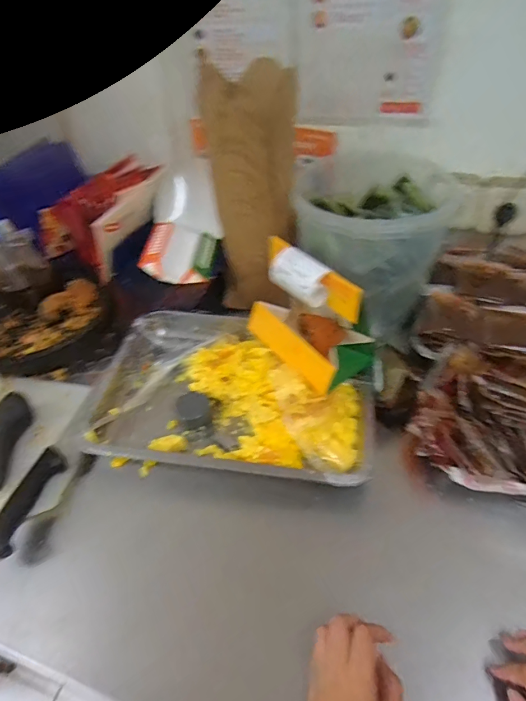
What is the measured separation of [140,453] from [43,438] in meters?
0.186

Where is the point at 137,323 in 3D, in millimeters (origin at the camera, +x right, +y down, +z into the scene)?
(-217, -46, 741)

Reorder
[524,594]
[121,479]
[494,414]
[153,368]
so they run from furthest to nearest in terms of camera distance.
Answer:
[153,368]
[121,479]
[494,414]
[524,594]

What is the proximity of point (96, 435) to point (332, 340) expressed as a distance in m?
0.356

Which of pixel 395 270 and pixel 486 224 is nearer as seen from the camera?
pixel 395 270

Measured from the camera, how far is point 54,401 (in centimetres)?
65.8

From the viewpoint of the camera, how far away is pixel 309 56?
0.710 metres

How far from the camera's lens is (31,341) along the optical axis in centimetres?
72.8

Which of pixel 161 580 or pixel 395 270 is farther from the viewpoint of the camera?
pixel 395 270

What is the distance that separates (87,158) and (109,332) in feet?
1.292

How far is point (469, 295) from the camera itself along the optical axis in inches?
27.41

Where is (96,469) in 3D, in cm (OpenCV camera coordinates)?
(-23.0, 16.3, 58.8)

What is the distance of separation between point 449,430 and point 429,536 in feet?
0.430

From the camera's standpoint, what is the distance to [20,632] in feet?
1.474

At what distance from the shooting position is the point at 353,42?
677 mm

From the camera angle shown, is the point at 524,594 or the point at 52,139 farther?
the point at 52,139

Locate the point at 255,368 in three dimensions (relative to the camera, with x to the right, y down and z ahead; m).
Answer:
(-0.011, 0.027, 0.631)

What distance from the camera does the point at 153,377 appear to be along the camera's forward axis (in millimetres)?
703

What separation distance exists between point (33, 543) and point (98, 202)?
0.556 m

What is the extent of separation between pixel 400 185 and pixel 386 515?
52.4 centimetres

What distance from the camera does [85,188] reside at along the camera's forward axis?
751 mm

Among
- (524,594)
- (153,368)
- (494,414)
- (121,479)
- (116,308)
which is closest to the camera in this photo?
(524,594)

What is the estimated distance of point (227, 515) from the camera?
23.00 inches
